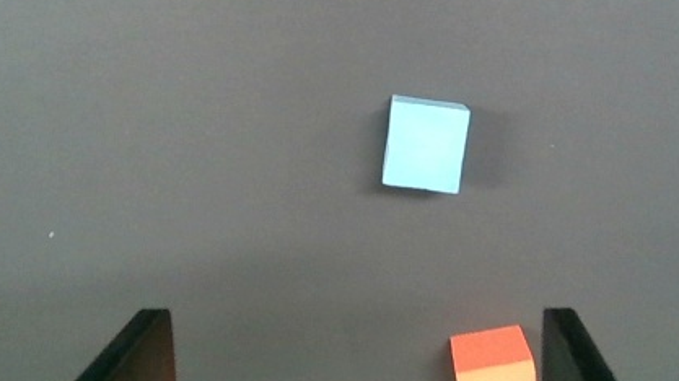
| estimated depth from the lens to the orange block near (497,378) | 48.0 cm |
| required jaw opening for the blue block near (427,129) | 6.1 cm |
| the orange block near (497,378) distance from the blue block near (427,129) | 19.8 cm |
